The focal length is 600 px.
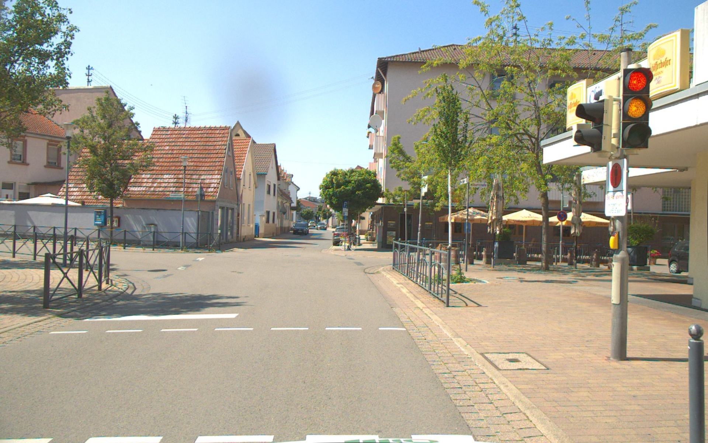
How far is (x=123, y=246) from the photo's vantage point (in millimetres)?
32849

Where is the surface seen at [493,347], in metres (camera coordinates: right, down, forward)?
(1.60, 1.47, 7.11)

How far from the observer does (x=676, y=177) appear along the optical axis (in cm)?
1584

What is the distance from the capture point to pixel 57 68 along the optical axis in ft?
41.8

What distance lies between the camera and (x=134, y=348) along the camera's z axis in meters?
7.04

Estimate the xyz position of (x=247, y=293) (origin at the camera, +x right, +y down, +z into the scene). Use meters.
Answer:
(-2.50, 1.60, 13.20)

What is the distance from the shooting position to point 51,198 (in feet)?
121

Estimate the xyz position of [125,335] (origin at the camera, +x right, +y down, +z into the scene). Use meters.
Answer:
(-3.12, 1.49, 7.93)

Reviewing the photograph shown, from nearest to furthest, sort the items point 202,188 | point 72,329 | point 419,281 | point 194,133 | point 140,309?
point 72,329, point 140,309, point 419,281, point 202,188, point 194,133

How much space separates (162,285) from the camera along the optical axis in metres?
15.6

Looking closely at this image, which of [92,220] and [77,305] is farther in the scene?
[92,220]

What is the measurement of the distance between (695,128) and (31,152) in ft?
154

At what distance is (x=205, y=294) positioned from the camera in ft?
43.4

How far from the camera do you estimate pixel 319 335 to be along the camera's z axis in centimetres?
782

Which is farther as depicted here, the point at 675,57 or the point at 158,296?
the point at 158,296

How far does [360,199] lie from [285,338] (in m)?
29.7

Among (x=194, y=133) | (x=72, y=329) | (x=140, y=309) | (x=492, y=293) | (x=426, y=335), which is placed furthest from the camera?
(x=194, y=133)

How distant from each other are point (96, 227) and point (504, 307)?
30.0 m

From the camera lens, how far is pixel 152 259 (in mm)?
24028

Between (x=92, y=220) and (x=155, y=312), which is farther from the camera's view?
(x=92, y=220)

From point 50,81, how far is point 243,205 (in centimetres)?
3447

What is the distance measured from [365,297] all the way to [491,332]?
4.57 meters

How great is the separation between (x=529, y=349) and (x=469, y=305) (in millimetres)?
3713
